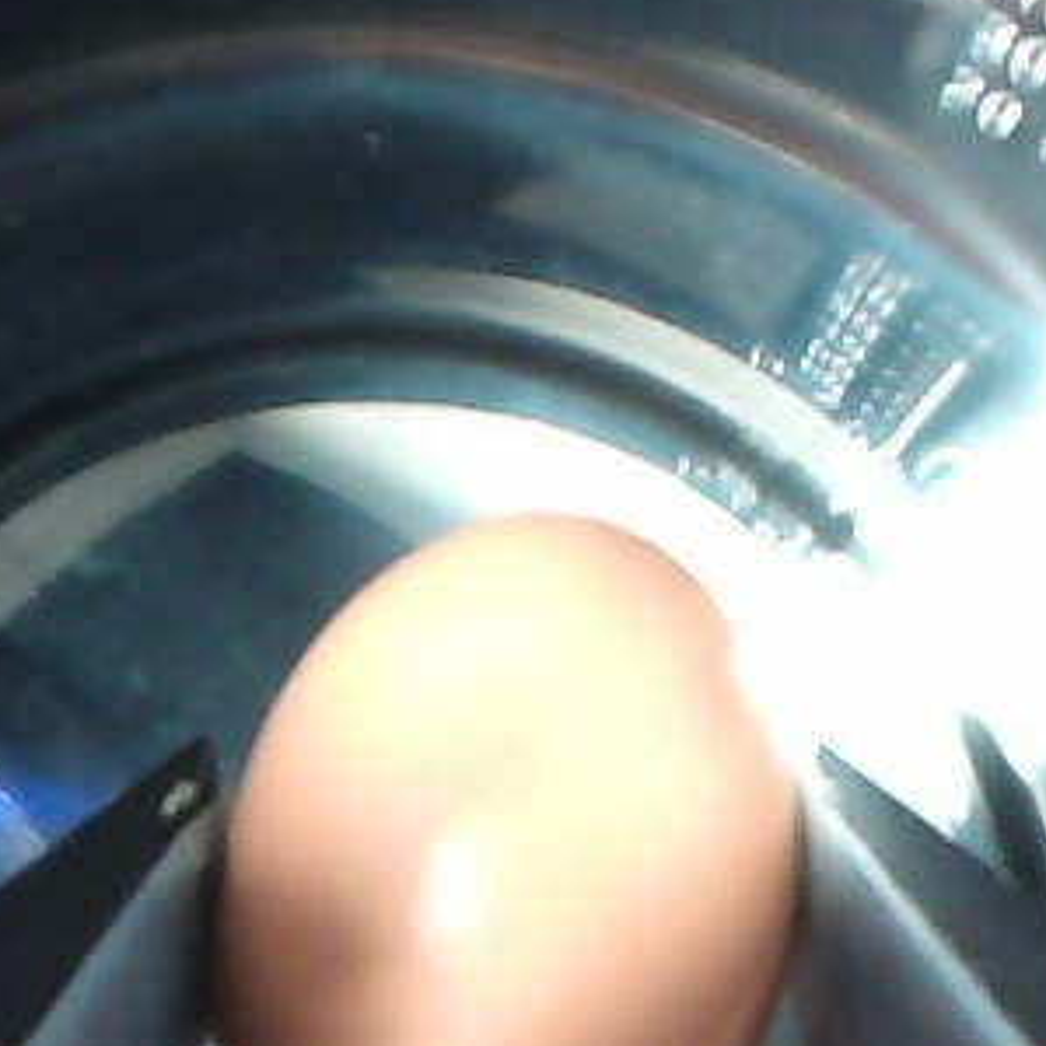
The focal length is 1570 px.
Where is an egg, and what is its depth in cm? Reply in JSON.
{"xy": [512, 879], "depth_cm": 10.0}
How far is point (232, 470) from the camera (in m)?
0.19
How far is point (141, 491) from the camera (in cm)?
19.0
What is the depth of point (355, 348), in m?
0.19
